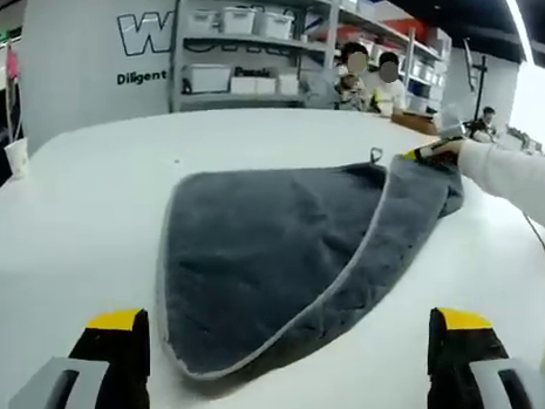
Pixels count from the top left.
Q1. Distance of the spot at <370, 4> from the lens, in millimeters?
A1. 2135

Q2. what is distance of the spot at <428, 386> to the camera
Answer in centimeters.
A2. 11.7

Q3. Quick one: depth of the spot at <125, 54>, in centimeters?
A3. 180.6

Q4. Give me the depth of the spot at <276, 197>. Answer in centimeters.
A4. 34.0

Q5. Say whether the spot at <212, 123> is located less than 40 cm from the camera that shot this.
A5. nope

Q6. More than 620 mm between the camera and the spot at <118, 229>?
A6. nope

